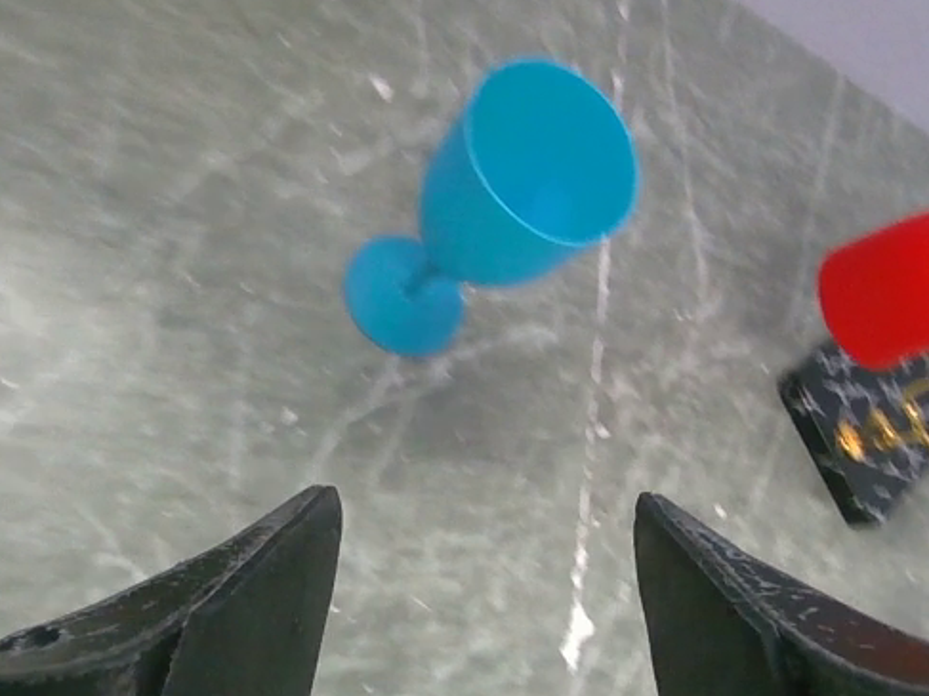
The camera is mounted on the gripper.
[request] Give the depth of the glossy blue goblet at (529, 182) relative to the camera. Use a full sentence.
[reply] Seen from the camera, the glossy blue goblet at (529, 182) lies at a depth of 362 mm.
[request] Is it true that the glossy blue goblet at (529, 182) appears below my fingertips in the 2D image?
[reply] No.
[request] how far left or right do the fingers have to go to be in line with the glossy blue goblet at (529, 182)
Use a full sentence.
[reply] In the left-right direction, the glossy blue goblet at (529, 182) is displaced from the claw by 14 mm to the right.
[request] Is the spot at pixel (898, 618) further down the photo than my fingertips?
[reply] Yes.
